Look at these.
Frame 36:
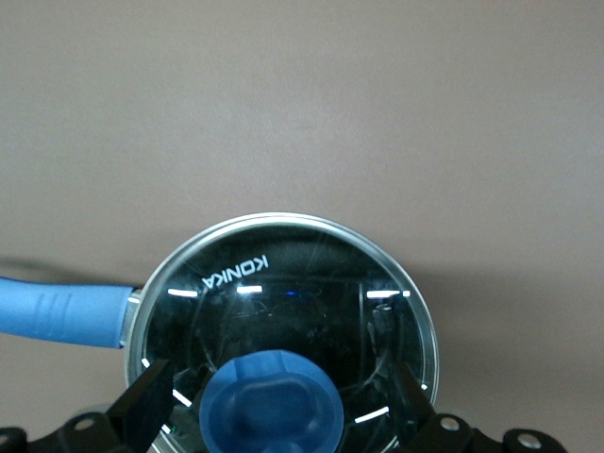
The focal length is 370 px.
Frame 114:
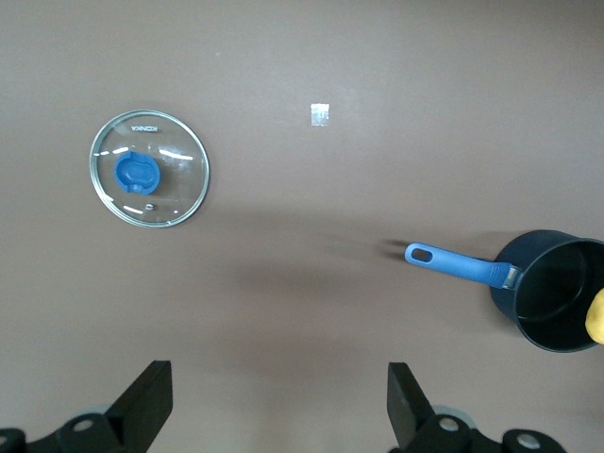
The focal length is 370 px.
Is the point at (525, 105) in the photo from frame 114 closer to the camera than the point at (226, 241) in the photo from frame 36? No
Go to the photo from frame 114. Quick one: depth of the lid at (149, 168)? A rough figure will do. 0.49 meters
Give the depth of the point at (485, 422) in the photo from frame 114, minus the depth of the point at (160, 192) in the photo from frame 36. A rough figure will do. 0.36 meters
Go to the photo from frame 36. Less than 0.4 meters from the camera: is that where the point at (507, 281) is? Yes
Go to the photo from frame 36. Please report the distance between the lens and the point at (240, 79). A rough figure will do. 0.27 meters
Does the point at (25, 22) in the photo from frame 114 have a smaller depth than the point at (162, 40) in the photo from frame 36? No
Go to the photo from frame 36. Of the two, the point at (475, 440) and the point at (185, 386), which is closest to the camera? The point at (475, 440)
